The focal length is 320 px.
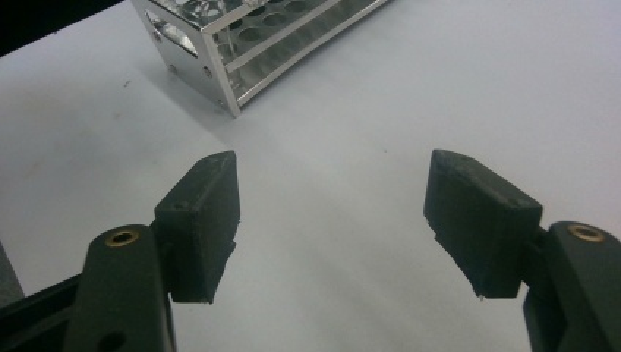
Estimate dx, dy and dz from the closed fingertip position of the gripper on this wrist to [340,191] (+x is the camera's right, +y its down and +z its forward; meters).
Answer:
(0.010, 0.003, 0.085)

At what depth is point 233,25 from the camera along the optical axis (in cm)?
21.9

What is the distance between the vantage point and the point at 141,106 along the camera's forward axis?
0.26 meters

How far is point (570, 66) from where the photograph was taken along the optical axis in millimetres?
239

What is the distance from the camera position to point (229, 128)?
0.24 meters

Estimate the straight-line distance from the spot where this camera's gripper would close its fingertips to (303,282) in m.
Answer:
0.08

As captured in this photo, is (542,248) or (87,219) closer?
(542,248)

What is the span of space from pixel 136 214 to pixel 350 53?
0.21 m

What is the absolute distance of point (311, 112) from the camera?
239mm

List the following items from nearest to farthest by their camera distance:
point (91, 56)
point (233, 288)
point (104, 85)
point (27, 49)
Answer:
point (233, 288) < point (104, 85) < point (91, 56) < point (27, 49)

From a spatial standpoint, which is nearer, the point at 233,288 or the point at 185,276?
the point at 185,276

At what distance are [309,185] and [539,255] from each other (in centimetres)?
14.3

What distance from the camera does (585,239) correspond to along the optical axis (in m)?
0.07

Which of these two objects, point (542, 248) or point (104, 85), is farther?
point (104, 85)

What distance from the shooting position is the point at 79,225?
0.20 m

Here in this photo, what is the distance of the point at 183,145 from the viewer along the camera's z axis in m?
0.23

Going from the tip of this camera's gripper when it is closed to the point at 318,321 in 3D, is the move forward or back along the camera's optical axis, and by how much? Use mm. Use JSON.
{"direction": "forward", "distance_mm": 44}

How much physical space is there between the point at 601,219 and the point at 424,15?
22.1 centimetres

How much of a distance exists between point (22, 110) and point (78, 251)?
0.17m

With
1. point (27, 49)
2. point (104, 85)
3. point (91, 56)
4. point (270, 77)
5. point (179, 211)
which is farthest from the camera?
point (27, 49)

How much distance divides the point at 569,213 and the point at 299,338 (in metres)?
0.16

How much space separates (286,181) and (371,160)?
5.7 centimetres

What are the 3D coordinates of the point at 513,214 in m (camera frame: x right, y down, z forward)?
(0.045, 0.009, 0.071)

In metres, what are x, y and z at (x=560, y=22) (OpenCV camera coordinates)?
(0.214, -0.131, 0.270)

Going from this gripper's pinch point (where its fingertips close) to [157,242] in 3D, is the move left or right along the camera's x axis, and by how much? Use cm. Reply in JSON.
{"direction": "left", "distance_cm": 4.2}

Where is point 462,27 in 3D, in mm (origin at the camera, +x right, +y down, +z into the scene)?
(135, -132, 281)

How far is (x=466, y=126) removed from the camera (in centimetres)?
21.6
